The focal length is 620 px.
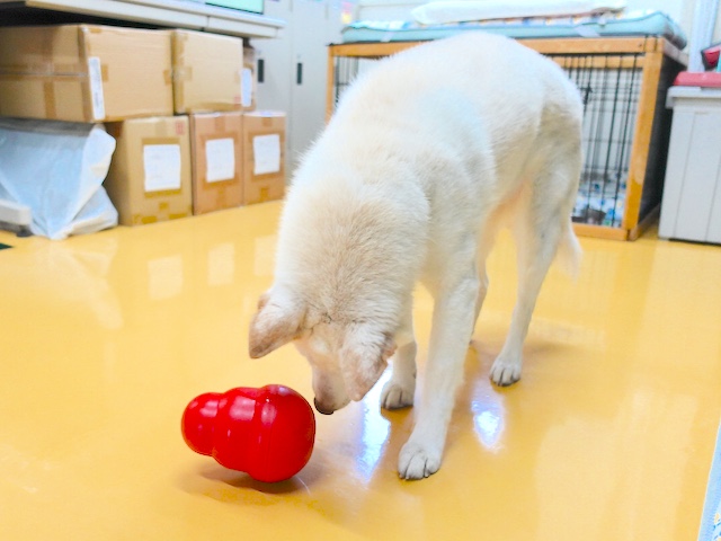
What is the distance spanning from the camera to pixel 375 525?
109 centimetres

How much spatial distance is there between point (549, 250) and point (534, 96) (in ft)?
1.37

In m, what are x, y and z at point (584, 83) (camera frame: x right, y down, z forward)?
(1.47, -1.22, 4.09)

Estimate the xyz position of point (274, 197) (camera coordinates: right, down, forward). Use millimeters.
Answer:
(-551, -465, 3992)

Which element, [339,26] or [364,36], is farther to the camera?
[339,26]

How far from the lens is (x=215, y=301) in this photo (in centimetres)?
214

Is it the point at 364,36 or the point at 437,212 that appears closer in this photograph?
the point at 437,212

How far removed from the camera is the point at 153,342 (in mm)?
1792

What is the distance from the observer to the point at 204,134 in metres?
3.37

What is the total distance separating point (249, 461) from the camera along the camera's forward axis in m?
1.12

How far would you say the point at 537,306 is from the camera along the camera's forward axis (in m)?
2.28

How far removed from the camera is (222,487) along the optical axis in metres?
1.18

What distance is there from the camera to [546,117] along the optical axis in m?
1.55

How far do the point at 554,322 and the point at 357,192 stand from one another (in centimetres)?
125

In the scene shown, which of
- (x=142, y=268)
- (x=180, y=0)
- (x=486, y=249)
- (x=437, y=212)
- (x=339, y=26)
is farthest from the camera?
(x=339, y=26)

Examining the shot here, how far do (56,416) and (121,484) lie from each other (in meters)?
0.32

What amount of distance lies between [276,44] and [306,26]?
35cm

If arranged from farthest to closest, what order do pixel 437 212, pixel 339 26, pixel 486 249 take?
pixel 339 26 → pixel 486 249 → pixel 437 212

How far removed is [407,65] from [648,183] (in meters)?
2.80

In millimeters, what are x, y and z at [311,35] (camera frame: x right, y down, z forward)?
(-359, -1722, 4574)

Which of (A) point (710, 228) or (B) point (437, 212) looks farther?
(A) point (710, 228)

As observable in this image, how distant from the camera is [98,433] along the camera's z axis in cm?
133

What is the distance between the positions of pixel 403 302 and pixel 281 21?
10.3 feet
